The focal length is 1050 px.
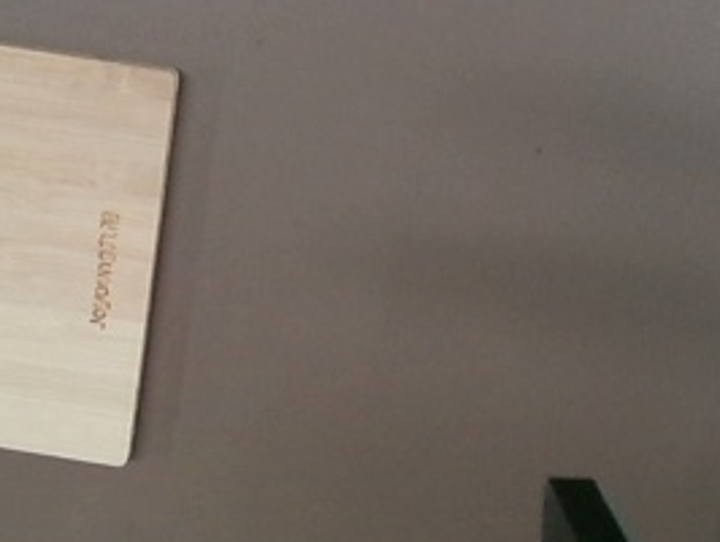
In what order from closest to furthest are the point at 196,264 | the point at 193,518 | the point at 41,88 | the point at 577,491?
the point at 577,491, the point at 41,88, the point at 196,264, the point at 193,518

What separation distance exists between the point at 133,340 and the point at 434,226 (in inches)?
7.26

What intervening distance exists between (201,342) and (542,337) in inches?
7.84

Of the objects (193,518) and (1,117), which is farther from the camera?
(193,518)

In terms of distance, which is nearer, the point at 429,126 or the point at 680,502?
the point at 429,126

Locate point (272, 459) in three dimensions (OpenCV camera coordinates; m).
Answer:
(-0.054, 0.111, 0.646)

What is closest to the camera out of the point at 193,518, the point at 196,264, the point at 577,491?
the point at 577,491

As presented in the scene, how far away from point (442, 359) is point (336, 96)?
16.7 centimetres

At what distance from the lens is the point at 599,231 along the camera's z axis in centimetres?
60.9

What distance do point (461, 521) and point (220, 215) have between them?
238 mm

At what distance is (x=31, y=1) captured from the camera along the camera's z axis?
0.557 m

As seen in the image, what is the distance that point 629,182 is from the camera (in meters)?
0.600

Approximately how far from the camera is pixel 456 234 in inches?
23.88

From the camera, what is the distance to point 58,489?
2.126 ft

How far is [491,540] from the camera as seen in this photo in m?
0.666

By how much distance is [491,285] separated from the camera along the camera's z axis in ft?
2.023

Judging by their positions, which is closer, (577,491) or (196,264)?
(577,491)

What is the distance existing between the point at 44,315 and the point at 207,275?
96mm

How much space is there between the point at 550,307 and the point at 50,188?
0.294 m

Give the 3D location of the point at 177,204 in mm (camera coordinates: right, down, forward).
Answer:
(-105, -38, 595)

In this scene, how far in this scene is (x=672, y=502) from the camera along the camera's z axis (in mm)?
663

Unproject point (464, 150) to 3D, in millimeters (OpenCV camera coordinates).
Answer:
(58, -69, 591)

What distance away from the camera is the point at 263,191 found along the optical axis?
59.5 cm
